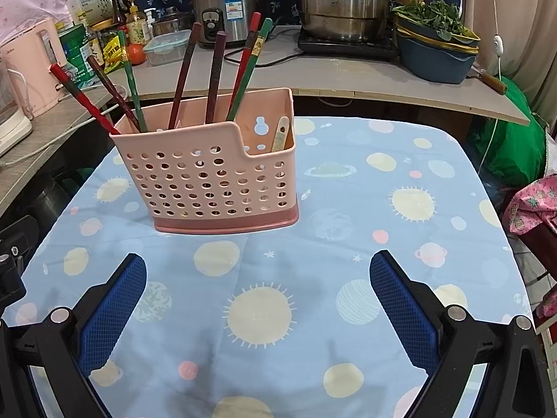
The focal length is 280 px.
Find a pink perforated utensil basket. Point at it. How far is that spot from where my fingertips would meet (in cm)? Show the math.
Where the fingertips would meet: pixel (261, 255), depth ≈ 12.9 cm
Pink perforated utensil basket: pixel (216, 178), depth ≈ 27.7 cm
Forward = object depth − fingertip depth = 27.7 − 12.9 = 14.8 cm
Right of the fingertips ≈ -4.4 cm
Down from the fingertips ≈ -3.7 cm
Distance = √(forward² + right² + down²) = √(14.8² + (-4.4)² + (-3.7)²) = 15.9 cm
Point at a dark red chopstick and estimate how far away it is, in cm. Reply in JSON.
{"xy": [179, 95], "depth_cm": 25.7}
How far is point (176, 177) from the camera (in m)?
0.278
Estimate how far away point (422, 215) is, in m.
0.309
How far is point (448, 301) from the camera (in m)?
0.219
